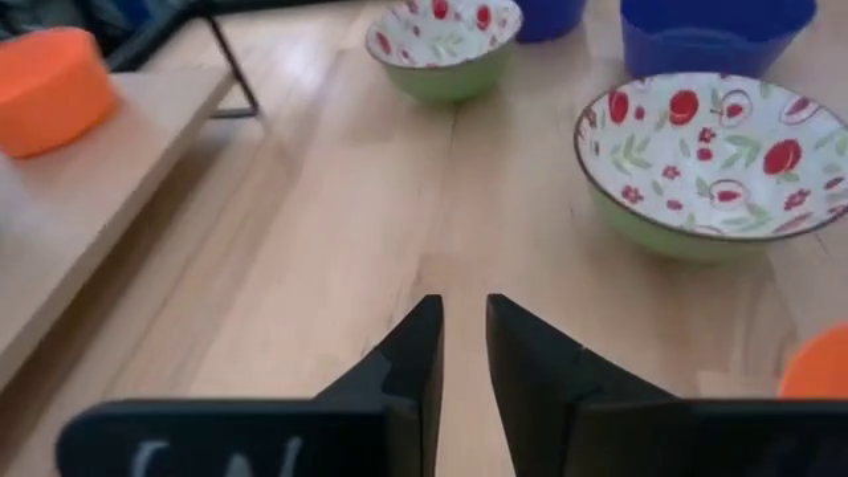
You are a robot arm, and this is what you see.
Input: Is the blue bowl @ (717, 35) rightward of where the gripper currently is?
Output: yes
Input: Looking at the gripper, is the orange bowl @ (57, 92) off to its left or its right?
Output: left
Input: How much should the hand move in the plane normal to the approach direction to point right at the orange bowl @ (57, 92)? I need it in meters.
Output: left 0.273 m, up 0.053 m
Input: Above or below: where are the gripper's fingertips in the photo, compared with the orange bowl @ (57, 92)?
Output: below
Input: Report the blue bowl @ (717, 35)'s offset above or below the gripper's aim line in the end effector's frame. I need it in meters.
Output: up 0.097 m
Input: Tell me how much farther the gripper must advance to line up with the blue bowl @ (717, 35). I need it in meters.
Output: approx. 0.289 m
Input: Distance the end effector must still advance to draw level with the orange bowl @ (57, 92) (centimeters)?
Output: approx. 22.2 cm
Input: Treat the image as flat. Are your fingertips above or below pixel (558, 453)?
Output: above
